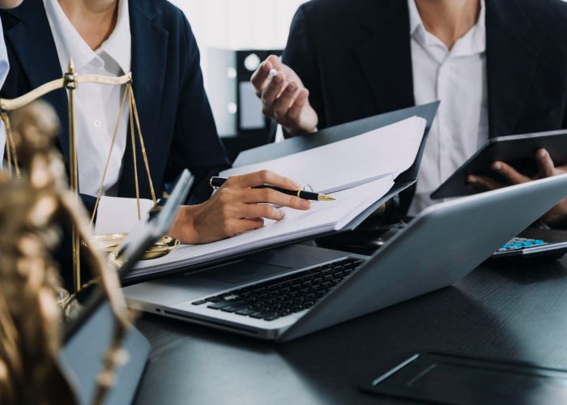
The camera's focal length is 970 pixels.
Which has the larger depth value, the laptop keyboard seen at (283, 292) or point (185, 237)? point (185, 237)
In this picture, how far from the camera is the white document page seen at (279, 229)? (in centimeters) 103.8cm
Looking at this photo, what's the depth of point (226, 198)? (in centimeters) 118.1cm
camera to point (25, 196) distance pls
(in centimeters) 56.5cm
